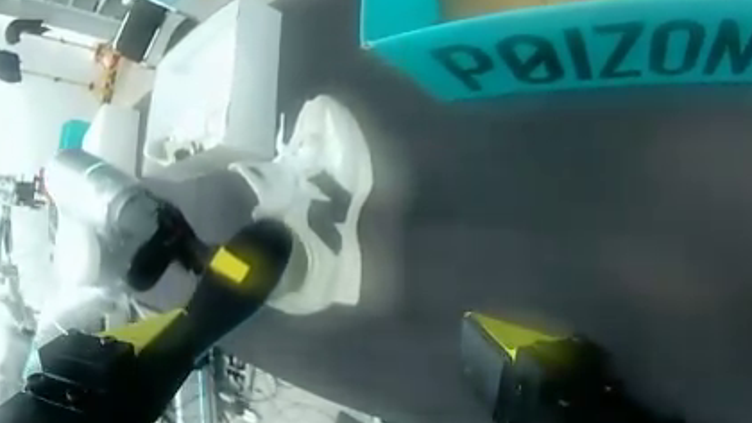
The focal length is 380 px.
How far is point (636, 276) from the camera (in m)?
0.259
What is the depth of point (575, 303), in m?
0.297
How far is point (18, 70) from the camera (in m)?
3.065
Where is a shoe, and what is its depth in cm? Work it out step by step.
Position in the image: (316, 187)
Edges: (292, 131), (341, 304)
Size in pixels = sqrt((341 - 292)**2 + (304 - 131)**2) = 180 px
Physical size ~ 23.4 cm
Depth = focal length * physical size / size in pixels = 380 * 23.4 / 180 = 49.4 cm
